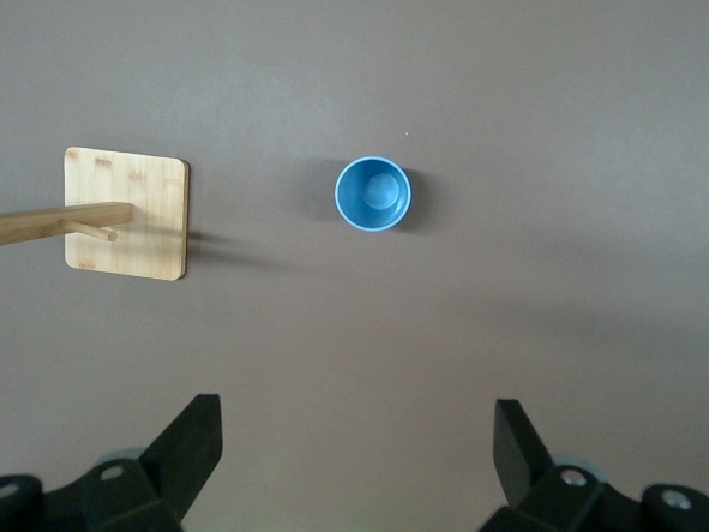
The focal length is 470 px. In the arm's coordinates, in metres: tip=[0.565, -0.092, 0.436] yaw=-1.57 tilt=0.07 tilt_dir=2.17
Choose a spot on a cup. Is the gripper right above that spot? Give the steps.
Cup: at (372, 193)
Where the gripper would land: (398, 254)
Gap right in the image ~ -0.032 m
Gap up in the image ~ 0.078 m
Image right, in the arm's axes = (cos(yaw), sin(yaw)) = (cos(-1.57), sin(-1.57)) = (0.001, -1.000)
Image up, in the arm's axes = (-sin(yaw), cos(yaw)) = (1.000, 0.001)
Move = gap right * image right + gap up * image up = -0.032 * (0.001, -1.000) + 0.078 * (1.000, 0.001) = (0.078, 0.032) m
Goal = tip + move = (0.565, -0.092) + (0.078, 0.032) = (0.643, -0.060) m
Length of the move = sqrt(0.078**2 + 0.032**2) = 0.084 m
Lined up (within 0.02 m)? 0.084 >= 0.02, so no
